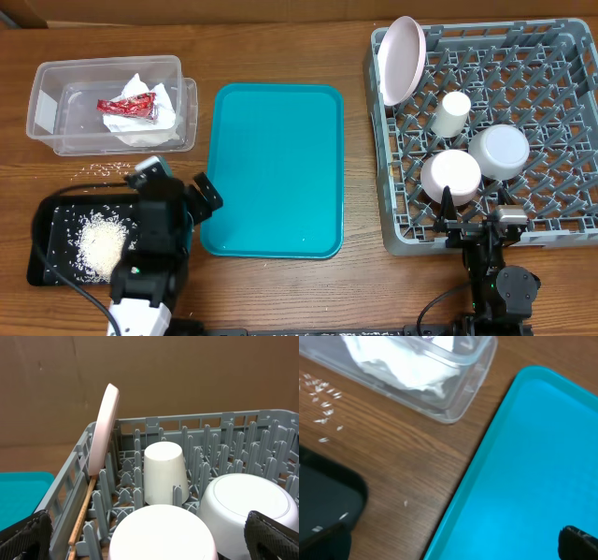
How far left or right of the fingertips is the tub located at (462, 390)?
right 0.8 cm
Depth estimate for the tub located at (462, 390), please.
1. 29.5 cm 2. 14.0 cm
1. 29.5 cm
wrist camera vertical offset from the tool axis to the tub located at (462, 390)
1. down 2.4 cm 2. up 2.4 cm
2. up 2.4 cm
